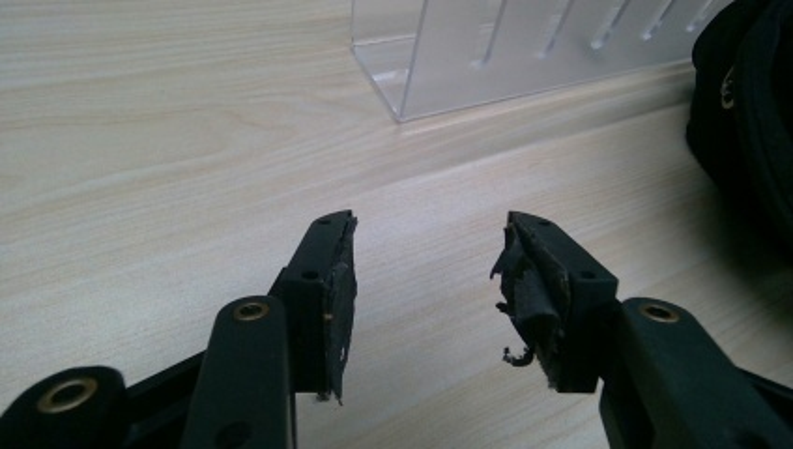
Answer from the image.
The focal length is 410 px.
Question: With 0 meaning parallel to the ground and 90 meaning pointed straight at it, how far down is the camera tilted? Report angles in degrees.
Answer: 56

